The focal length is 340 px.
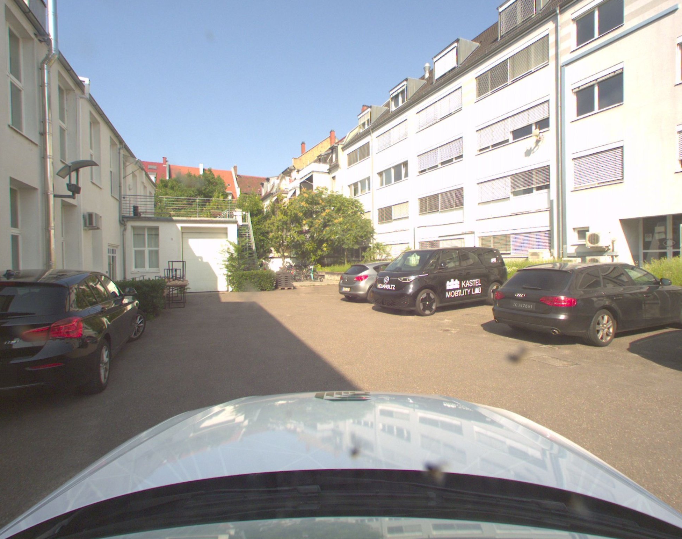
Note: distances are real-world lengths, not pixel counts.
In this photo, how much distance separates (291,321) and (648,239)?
50.6ft

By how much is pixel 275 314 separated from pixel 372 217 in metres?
21.4

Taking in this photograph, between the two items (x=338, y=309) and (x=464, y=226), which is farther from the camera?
(x=464, y=226)

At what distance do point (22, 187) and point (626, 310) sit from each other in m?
14.0

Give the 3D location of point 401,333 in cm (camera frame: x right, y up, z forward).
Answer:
(125, -132, 707)

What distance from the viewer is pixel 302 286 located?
20667 mm

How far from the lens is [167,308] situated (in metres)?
11.1

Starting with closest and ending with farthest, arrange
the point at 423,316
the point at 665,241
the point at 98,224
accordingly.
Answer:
1. the point at 423,316
2. the point at 98,224
3. the point at 665,241

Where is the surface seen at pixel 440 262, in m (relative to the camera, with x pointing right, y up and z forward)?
(2.84, 0.19, 9.71)

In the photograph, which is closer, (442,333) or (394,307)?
(442,333)

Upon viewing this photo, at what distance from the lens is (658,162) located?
12.5 m

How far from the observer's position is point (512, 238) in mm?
17963

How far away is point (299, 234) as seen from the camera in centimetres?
2818

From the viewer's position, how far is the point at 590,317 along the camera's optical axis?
5665 mm

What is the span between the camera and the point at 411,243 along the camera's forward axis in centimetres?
2518

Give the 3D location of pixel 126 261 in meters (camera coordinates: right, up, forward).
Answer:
(-11.01, 0.39, 17.28)

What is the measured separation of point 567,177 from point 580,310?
1233 centimetres

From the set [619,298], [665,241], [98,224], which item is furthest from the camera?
[665,241]

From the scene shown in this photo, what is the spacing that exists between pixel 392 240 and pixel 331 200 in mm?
6355

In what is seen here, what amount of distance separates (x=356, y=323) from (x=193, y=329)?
374 centimetres

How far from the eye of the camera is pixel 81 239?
11.6 meters

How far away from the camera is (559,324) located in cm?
569

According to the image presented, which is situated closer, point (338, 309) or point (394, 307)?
point (394, 307)
